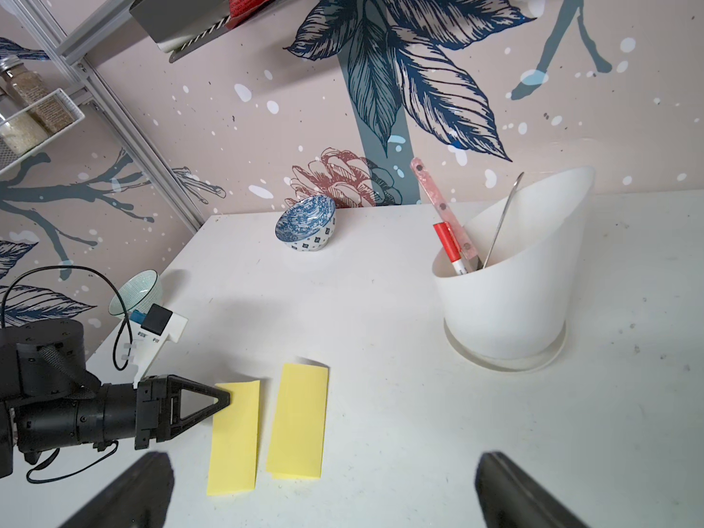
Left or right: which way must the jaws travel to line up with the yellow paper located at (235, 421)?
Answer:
Confirmed: left.
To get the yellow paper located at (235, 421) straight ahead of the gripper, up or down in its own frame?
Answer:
You'd move down.
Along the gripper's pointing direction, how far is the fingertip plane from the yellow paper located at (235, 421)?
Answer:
About 9.0in, forward only.
